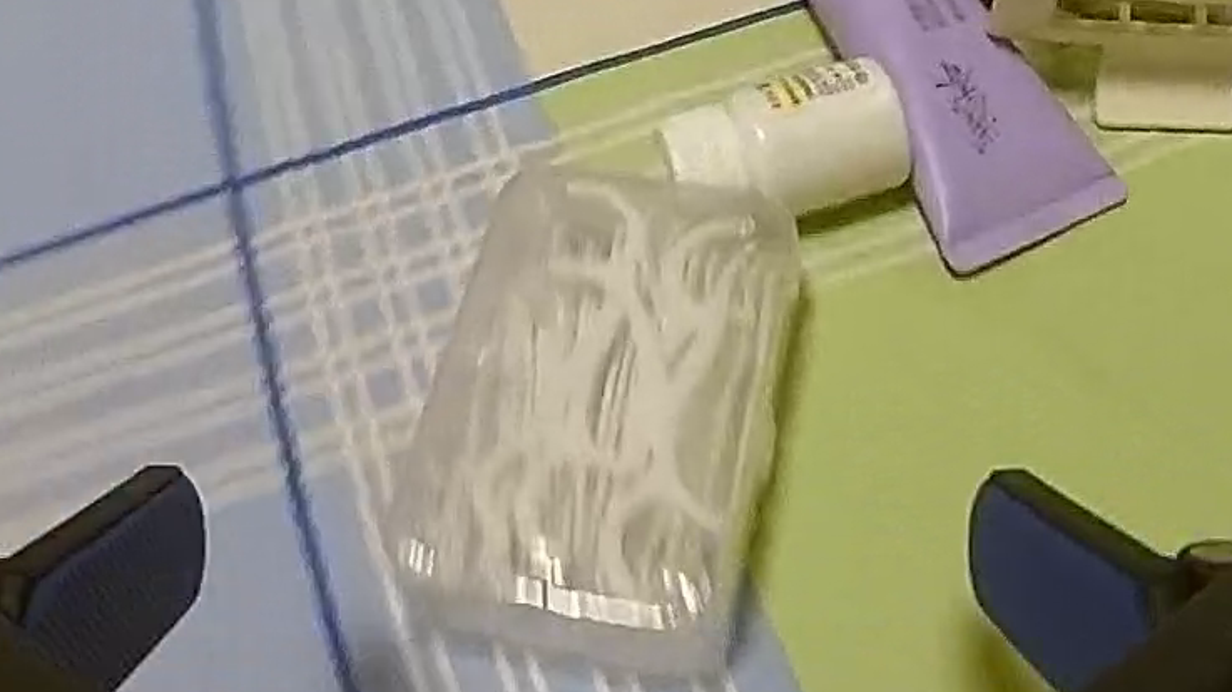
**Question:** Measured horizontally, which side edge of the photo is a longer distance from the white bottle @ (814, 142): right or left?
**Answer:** Left.

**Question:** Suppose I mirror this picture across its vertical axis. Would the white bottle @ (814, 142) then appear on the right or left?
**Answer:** Left.

